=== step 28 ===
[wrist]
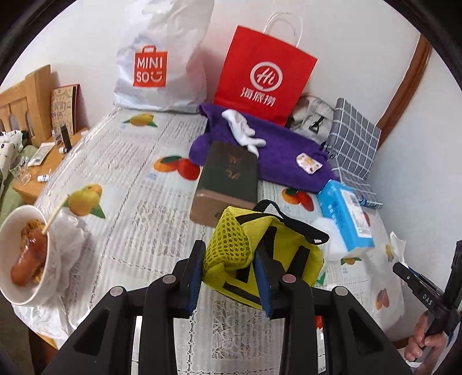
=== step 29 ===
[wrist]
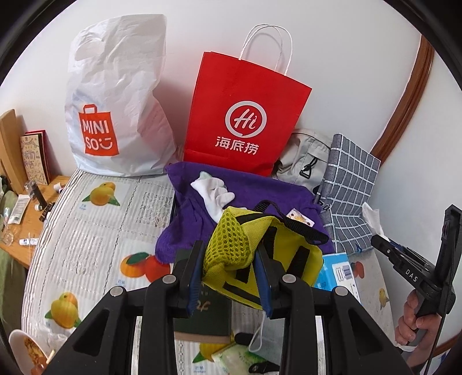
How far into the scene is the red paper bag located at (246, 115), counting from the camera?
32.4 centimetres
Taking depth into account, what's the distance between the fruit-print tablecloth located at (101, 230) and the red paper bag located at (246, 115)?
35.0 centimetres
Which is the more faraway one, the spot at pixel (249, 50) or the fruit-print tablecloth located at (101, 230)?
the spot at pixel (249, 50)
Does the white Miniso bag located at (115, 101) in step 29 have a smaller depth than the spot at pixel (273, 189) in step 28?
yes
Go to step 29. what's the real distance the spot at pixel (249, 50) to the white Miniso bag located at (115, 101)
31.9 centimetres
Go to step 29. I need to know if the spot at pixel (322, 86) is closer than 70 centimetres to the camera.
yes
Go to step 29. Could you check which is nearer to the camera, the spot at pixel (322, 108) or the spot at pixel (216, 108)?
the spot at pixel (216, 108)
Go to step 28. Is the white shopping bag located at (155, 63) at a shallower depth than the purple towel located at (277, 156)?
yes
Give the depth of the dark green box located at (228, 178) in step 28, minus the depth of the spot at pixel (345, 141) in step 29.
-13.6 centimetres
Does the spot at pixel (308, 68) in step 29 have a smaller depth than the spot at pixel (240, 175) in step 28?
no
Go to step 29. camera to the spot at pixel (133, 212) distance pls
29.8 centimetres
